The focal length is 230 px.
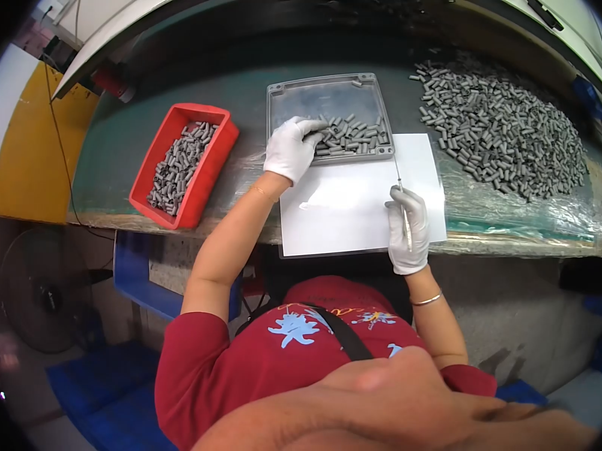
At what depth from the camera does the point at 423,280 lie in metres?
0.321

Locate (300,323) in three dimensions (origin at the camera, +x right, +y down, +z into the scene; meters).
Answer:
(-0.001, 0.107, 0.236)

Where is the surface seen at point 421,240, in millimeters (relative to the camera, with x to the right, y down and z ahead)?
(171, 21, 297)

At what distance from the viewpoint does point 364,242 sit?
379 mm

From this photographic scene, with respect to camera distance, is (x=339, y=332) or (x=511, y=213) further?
(x=511, y=213)

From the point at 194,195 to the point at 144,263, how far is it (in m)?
0.742

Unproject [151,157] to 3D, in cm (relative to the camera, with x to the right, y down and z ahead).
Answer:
(-33.8, -15.3, 42.7)

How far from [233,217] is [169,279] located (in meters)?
0.765

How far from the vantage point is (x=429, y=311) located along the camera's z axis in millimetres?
312

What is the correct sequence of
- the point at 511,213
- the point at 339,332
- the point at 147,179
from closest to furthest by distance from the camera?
the point at 339,332 → the point at 511,213 → the point at 147,179

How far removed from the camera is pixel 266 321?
0.247 meters

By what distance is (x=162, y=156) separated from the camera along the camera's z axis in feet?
1.482

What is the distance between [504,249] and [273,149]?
475 millimetres

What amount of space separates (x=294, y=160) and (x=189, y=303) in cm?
26.0

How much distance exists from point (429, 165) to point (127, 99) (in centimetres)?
103.0

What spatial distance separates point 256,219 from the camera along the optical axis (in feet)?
1.141

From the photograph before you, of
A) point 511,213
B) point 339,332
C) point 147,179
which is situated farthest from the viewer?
point 147,179

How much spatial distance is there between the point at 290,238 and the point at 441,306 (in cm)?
28.6

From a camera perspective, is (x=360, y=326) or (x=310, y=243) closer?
(x=360, y=326)

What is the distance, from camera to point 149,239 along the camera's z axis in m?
0.869

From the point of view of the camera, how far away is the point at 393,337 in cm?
22.1

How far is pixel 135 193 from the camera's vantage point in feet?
1.383
